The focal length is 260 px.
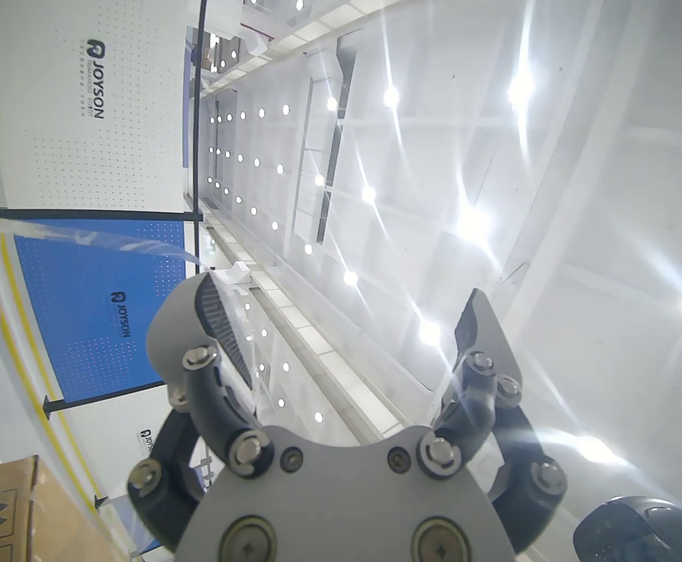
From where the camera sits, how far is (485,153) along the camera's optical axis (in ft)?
16.654

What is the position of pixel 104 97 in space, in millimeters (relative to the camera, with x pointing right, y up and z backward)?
(-1385, 1040, -1313)

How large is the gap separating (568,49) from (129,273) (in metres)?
6.381

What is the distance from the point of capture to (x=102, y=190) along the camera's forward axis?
4.860 ft

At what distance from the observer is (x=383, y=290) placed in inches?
338.68

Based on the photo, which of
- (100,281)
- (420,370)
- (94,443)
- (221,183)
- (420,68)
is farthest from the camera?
(221,183)

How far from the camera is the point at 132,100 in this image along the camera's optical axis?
1.389 metres

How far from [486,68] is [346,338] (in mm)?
8327

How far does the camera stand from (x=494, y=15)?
4.188 m

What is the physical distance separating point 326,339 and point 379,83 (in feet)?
27.667

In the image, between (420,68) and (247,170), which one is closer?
(420,68)

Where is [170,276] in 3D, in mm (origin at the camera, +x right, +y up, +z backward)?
(-1354, 33, -1887)

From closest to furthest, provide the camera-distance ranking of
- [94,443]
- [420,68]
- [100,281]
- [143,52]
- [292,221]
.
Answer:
[143,52], [100,281], [94,443], [420,68], [292,221]

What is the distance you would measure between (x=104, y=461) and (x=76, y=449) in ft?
0.941

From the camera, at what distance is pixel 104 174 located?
57.32 inches

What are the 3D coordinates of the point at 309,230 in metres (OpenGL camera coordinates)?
(-1.614, 2.094, -10.485)

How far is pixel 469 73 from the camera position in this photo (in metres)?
4.837

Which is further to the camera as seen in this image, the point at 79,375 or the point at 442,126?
the point at 442,126

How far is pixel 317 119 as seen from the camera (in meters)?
9.024

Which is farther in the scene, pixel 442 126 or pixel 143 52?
pixel 442 126

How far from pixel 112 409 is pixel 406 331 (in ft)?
24.244

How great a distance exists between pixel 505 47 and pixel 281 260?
32.807ft

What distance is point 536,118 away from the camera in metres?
4.210
